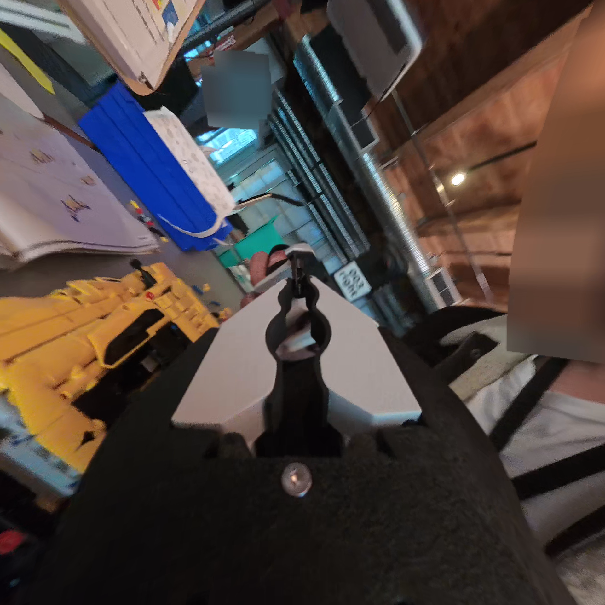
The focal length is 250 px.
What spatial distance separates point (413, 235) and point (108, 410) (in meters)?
4.182

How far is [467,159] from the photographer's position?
9.964ft

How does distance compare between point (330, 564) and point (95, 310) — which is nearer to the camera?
point (330, 564)

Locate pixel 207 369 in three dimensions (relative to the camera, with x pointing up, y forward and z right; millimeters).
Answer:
(-21, 78, -29)

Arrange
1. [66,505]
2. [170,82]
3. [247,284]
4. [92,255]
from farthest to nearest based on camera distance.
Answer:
[170,82]
[247,284]
[92,255]
[66,505]

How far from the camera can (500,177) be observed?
284.0 cm

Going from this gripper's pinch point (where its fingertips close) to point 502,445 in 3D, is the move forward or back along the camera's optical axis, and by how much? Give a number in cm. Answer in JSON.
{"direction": "forward", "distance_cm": 9.6}

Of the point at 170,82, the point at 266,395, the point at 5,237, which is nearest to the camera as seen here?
the point at 266,395

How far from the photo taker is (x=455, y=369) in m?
0.309

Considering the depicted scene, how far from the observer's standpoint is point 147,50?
0.330m

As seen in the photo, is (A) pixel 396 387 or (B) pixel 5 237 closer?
(A) pixel 396 387

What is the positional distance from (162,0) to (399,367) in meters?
0.501

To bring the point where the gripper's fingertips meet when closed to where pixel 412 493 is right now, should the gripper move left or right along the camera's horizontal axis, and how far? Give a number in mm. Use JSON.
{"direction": "right", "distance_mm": 21}

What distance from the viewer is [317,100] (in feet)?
11.231

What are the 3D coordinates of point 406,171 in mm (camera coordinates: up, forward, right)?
(2096, 4063, 1657)

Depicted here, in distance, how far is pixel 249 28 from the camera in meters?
3.434

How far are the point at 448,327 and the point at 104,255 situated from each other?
467 millimetres

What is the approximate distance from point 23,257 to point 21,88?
1.180 feet

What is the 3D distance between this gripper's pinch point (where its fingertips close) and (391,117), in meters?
4.495

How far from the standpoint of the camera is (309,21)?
325.5cm

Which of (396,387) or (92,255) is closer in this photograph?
(396,387)

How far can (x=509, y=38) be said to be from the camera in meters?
2.061

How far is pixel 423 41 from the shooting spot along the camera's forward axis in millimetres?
558

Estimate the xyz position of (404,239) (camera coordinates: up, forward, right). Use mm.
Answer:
(940, 3778, 1522)

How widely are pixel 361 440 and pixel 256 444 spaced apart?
285 mm

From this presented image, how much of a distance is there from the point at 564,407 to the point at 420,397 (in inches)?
11.75

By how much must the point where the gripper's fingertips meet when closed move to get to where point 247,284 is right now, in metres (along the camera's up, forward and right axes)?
(0.055, 0.835, -0.214)
